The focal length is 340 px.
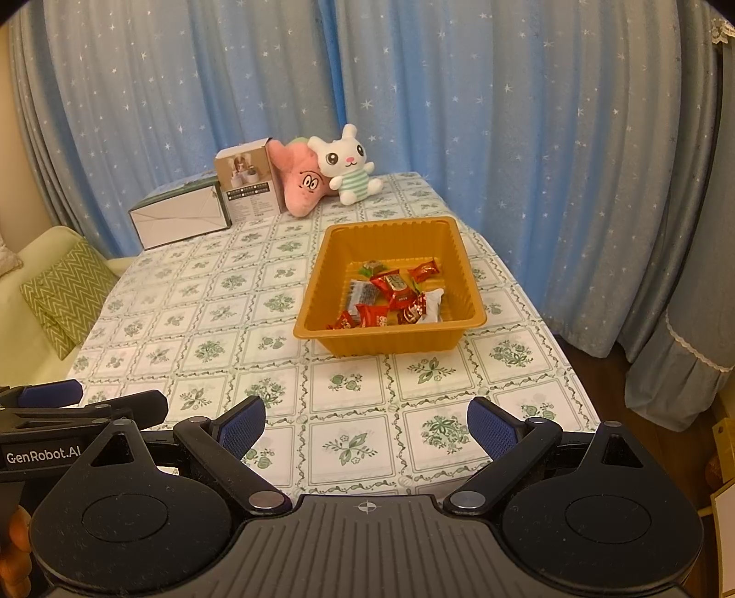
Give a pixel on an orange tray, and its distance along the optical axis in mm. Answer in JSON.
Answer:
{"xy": [317, 299], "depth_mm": 446}

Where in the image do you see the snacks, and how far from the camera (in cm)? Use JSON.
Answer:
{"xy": [391, 299], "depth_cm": 49.3}

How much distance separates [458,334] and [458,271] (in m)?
0.111

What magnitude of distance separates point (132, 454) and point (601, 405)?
4.787 feet

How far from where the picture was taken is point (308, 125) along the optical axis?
2.841 feet

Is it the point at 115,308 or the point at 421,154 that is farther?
the point at 421,154

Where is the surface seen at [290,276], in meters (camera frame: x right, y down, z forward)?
(-0.133, -0.075, 0.597)

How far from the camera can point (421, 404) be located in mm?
369

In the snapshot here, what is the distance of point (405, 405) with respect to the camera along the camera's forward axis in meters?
0.370

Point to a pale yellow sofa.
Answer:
(28, 322)

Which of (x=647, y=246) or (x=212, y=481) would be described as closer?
(x=212, y=481)

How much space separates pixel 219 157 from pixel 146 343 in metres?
0.484

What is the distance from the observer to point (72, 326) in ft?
3.401

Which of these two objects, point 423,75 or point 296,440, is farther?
point 423,75

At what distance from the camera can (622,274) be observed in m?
0.983

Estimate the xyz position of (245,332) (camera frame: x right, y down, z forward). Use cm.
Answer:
(-18.1, 2.1, 50.0)

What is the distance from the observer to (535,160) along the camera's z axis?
34.32 inches

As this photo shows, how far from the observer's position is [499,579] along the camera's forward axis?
0.120 ft

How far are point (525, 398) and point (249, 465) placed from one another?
312 millimetres

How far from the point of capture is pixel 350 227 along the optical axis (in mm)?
571
